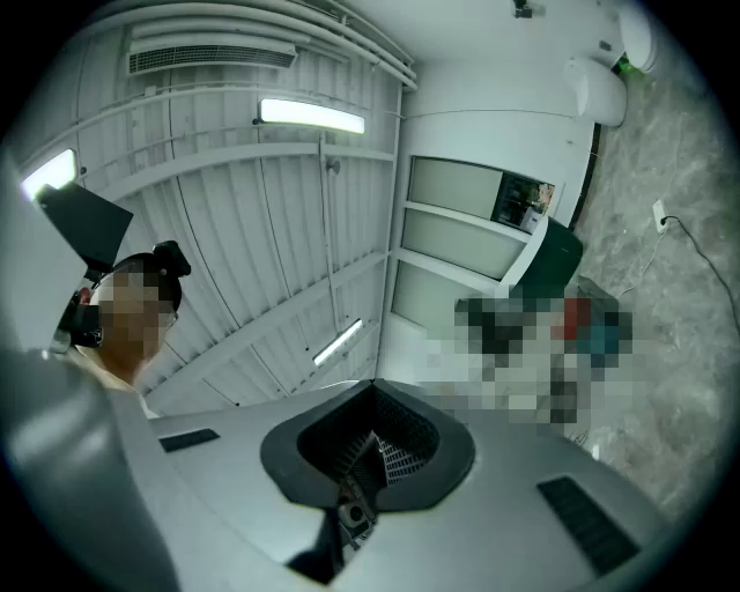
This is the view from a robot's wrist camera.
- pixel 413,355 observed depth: 4.55 m.
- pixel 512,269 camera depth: 2.11 m.
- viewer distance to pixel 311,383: 3.11 m.
